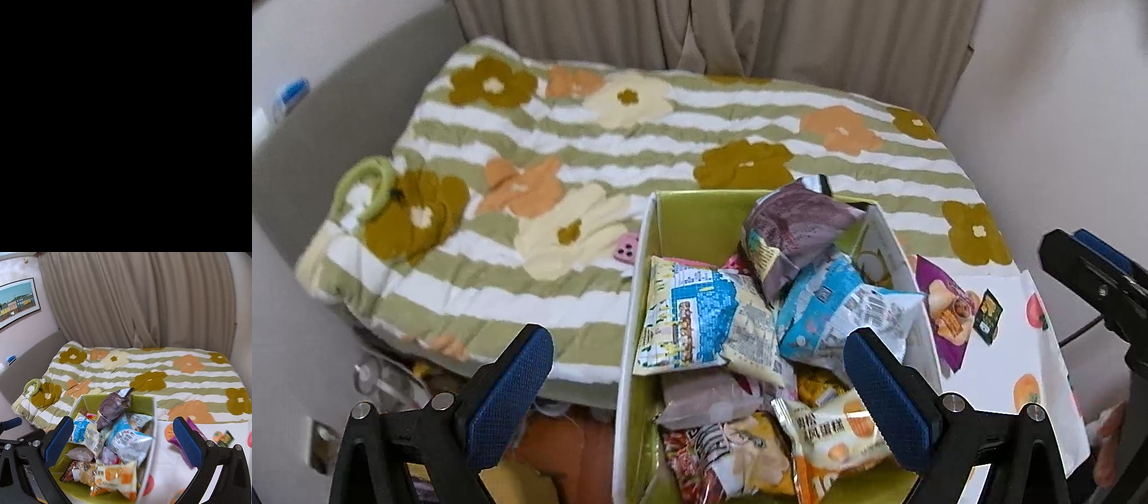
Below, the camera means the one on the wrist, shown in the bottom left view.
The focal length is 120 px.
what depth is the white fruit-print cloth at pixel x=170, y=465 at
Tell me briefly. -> About 27.2 centimetres.
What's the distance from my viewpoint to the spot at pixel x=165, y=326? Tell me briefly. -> 122.5 centimetres, roughly.
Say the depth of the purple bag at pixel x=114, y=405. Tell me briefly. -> 30.4 centimetres.
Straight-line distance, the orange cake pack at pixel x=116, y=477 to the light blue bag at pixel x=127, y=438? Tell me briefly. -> About 9.6 centimetres apart.
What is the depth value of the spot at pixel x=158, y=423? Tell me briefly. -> Maybe 40.1 centimetres.
